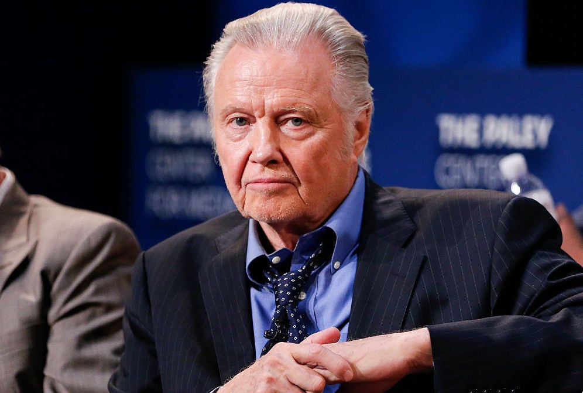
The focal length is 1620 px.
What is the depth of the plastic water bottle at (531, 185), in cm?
694.1
